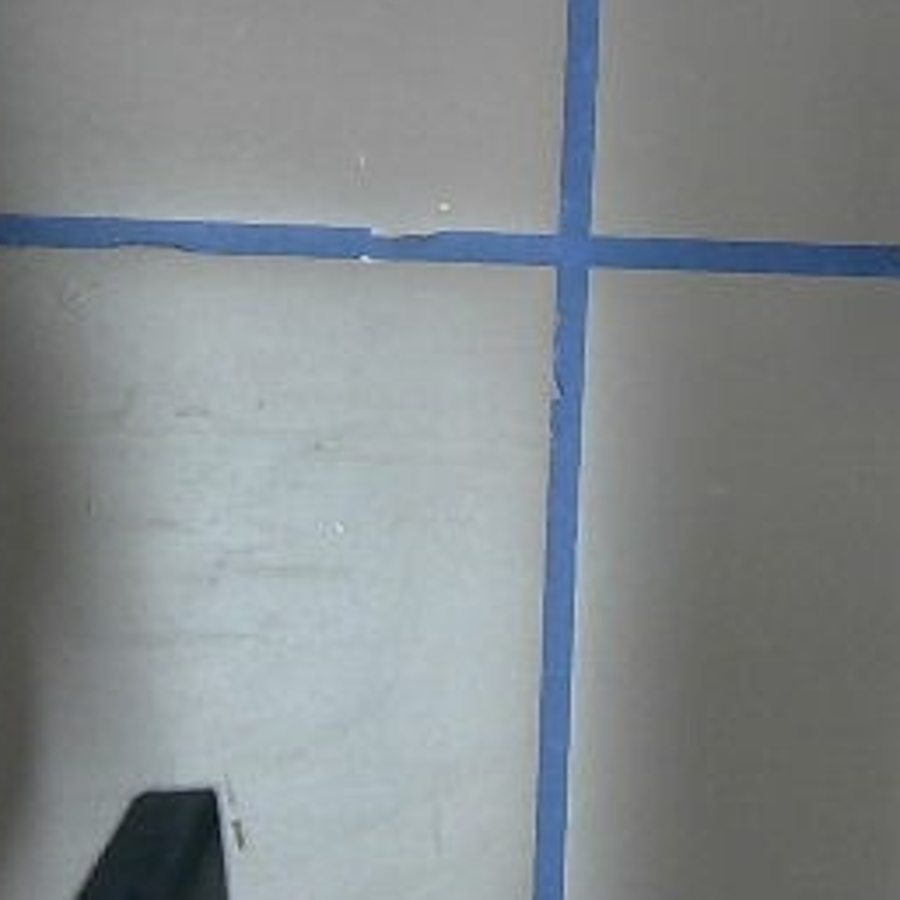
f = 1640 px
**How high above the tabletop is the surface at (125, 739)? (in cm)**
0.0 centimetres

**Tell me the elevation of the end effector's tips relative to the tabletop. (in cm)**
35.0 centimetres

